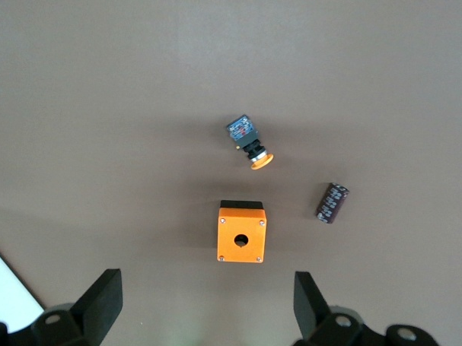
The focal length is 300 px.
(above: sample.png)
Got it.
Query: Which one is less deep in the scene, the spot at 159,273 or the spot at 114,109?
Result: The spot at 159,273 and the spot at 114,109 differ in depth, and the closer of them is the spot at 114,109.
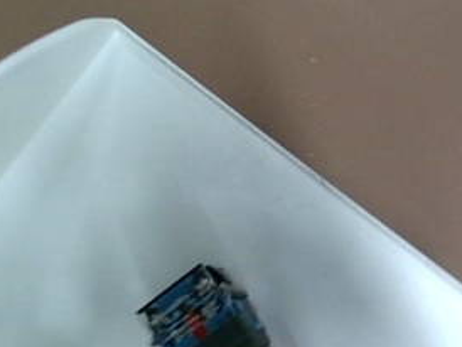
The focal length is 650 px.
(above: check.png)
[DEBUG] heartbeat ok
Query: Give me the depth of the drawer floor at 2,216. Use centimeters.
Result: The scene depth at the drawer floor at 2,216 is 32.2 cm.
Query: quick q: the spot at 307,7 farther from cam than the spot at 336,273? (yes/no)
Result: yes
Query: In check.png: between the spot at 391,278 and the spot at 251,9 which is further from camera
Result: Between the spot at 251,9 and the spot at 391,278, the one that lies farther from the camera is the spot at 251,9.
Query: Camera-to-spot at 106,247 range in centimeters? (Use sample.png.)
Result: The spot at 106,247 is at a depth of 53.1 cm.
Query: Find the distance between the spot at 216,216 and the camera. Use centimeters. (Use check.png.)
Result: The camera's distance to the spot at 216,216 comes out to 29.3 cm.
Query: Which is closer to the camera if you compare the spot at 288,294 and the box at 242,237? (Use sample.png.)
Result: Between the spot at 288,294 and the box at 242,237, the one that comes first in depth is the box at 242,237.
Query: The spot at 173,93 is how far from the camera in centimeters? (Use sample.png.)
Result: The scene depth at the spot at 173,93 is 44.3 cm.
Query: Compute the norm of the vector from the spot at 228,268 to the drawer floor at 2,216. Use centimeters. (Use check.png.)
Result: Between the spot at 228,268 and the drawer floor at 2,216, the distance is 11.1 cm.
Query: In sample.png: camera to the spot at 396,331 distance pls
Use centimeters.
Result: The range from the camera to the spot at 396,331 is 9.8 cm.
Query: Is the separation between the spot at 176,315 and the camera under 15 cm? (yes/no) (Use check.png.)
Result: no
